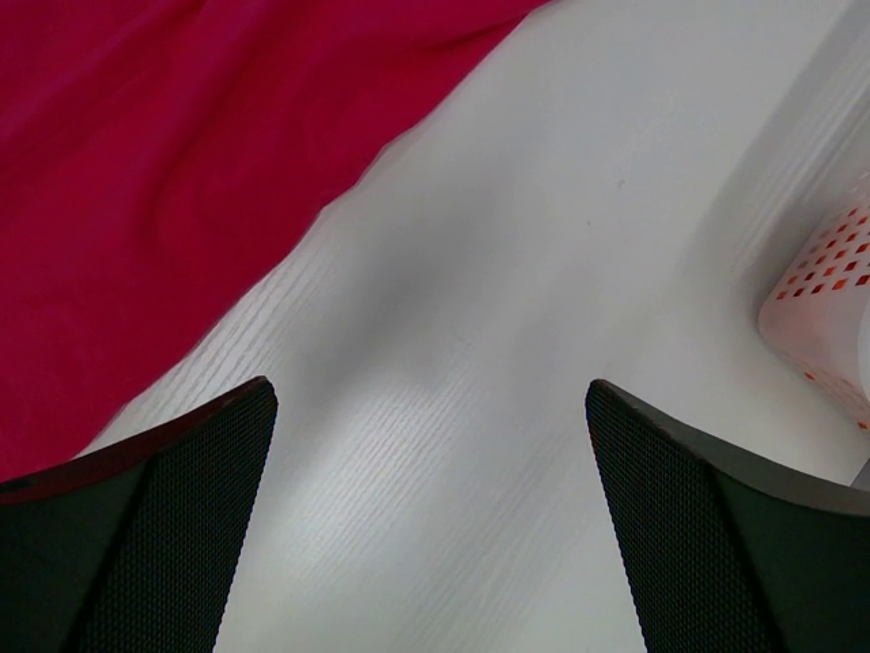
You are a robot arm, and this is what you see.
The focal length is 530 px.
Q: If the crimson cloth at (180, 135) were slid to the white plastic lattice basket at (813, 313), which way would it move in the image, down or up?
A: Down
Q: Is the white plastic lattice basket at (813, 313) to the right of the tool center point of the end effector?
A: Yes
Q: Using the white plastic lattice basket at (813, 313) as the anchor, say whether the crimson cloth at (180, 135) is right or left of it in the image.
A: Left
